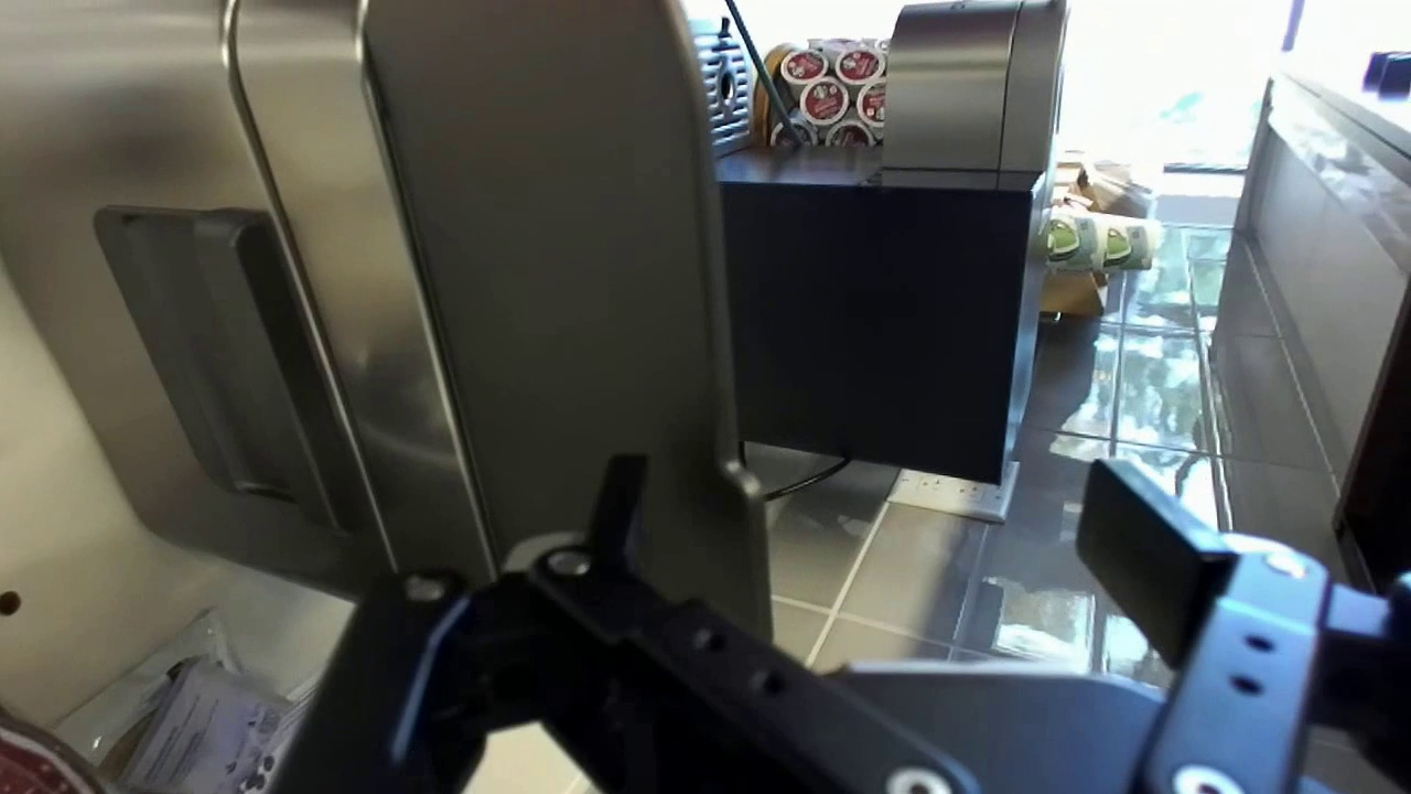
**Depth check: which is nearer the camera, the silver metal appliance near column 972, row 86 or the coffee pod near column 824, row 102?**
silver metal appliance

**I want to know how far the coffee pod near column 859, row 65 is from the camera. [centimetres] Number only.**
82.2

